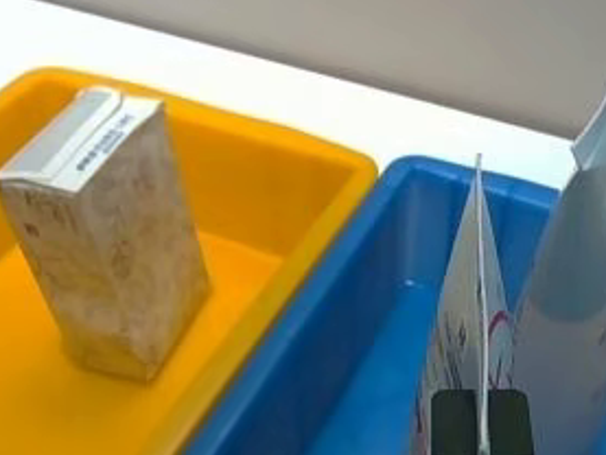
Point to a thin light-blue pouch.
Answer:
(469, 294)

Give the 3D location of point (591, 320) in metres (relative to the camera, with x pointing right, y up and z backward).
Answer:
(0.084, -0.027, -0.241)

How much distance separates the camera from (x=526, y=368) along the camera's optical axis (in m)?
0.257

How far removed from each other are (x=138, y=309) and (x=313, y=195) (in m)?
0.091

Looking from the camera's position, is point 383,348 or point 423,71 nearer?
point 383,348

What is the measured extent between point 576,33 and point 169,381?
0.962 ft

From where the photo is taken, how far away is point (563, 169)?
484 mm

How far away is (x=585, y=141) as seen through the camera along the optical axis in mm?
200

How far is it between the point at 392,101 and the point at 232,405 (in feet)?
1.010

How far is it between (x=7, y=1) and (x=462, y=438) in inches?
21.86

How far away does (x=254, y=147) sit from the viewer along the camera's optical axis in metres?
0.390

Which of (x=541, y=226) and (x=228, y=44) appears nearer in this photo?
(x=541, y=226)

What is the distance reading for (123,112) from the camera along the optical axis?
33.7cm

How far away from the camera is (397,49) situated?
538mm

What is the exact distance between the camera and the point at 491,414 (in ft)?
0.533

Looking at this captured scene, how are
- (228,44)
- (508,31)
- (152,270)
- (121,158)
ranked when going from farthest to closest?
(228,44) → (508,31) → (152,270) → (121,158)

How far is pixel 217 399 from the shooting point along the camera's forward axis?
10.92 inches

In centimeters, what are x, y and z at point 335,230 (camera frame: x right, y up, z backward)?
(1.4, -0.2, -34.0)
